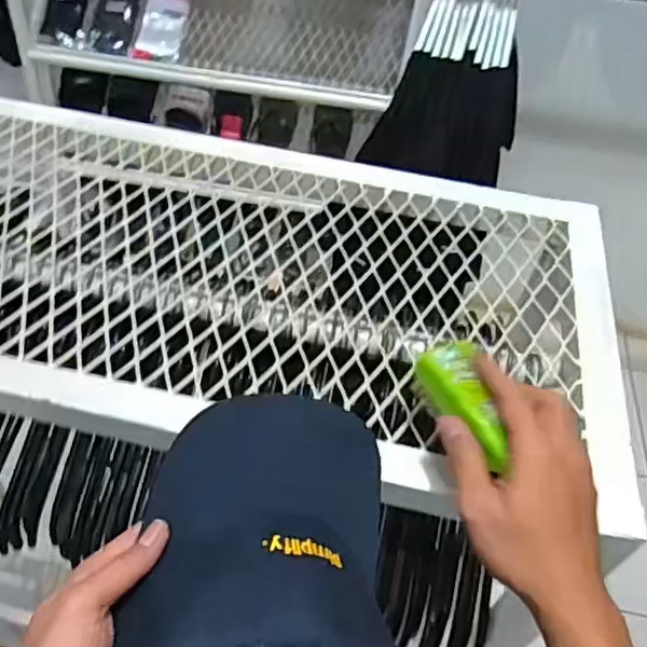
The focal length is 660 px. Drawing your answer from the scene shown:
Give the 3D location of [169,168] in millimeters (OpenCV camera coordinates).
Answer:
(-169, -169, 722)

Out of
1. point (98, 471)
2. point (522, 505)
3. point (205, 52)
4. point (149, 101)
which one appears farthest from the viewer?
point (149, 101)

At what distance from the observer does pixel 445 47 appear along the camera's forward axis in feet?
4.17

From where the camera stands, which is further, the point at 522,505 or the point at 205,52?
the point at 205,52

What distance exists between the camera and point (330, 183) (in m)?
0.73

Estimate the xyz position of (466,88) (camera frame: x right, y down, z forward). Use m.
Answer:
(0.256, -0.425, 1.254)

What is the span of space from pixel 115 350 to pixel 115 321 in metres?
0.04

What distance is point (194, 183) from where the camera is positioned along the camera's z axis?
0.70 m

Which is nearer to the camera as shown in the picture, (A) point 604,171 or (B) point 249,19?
(B) point 249,19

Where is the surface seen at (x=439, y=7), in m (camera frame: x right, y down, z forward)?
(0.207, -0.573, 1.257)

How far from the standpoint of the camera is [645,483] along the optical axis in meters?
1.85

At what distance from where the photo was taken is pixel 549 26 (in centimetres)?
154.4

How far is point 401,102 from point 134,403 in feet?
3.06

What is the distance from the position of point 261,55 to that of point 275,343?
108.3cm

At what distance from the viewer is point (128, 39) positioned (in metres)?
1.44

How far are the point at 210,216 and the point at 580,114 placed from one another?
50.74 inches

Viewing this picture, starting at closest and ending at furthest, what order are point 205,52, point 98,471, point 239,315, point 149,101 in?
point 239,315 → point 98,471 → point 205,52 → point 149,101

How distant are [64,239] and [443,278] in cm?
36.7

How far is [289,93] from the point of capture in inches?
58.04

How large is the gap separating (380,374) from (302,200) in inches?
9.46

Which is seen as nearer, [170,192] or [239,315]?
[239,315]

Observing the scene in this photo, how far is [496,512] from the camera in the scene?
396 mm

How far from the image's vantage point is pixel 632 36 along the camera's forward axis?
62.21 inches
